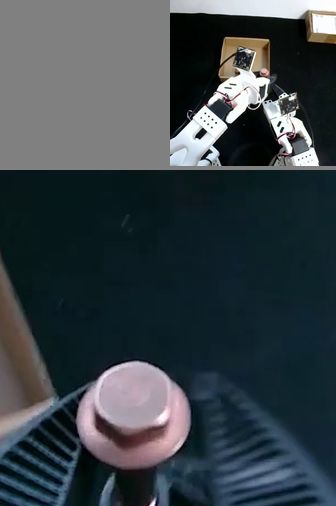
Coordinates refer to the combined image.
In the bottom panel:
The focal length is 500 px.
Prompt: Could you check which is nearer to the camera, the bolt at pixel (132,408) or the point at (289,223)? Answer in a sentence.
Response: When the bolt at pixel (132,408) and the point at (289,223) are compared by distance to the camera, the closer is the bolt at pixel (132,408).

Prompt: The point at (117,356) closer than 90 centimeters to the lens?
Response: yes

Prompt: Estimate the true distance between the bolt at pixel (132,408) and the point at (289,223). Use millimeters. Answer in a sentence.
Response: As the crow flies, the bolt at pixel (132,408) to the point at (289,223) is 452 millimeters.

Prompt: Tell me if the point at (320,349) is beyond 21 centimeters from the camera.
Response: yes

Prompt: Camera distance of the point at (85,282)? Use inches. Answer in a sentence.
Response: The camera is separated from the point at (85,282) by 15.4 inches.

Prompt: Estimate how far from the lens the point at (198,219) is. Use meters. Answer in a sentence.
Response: The point at (198,219) is at a depth of 0.475 meters.

